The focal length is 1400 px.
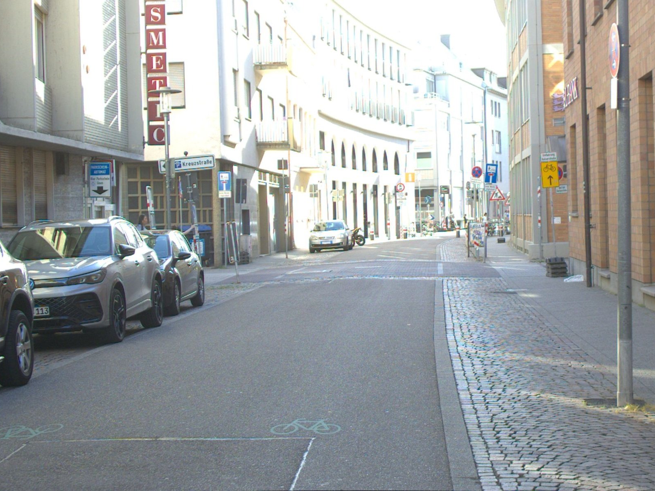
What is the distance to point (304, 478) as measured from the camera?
27.3 feet

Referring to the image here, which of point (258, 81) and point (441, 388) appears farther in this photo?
point (258, 81)

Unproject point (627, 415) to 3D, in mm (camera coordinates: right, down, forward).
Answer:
(2301, 1297, 10743)

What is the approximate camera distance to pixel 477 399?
1166 cm

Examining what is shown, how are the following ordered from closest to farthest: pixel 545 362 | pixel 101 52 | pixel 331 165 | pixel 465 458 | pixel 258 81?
pixel 465 458 → pixel 545 362 → pixel 101 52 → pixel 258 81 → pixel 331 165

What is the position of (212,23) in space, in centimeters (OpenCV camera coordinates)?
(-382, -729, 4651)

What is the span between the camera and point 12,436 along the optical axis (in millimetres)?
10321

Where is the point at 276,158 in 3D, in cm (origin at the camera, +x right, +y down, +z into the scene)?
(-210, -351, 5726)

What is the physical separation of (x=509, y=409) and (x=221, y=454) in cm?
287

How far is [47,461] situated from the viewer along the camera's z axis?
9191mm

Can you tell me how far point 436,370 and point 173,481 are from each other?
5803 millimetres

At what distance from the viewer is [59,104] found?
91.1ft

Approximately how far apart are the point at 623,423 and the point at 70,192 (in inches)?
812

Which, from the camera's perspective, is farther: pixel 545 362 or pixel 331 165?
pixel 331 165

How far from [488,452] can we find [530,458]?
13.1 inches

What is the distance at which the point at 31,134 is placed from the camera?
79.2ft

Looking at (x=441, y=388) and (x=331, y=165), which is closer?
(x=441, y=388)

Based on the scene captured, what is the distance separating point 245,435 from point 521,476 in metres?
2.32

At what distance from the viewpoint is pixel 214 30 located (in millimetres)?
46525

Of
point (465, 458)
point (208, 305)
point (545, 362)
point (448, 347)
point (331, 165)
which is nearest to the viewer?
point (465, 458)

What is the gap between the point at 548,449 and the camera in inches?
361

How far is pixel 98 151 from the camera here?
29863mm

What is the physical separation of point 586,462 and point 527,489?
3.02 feet
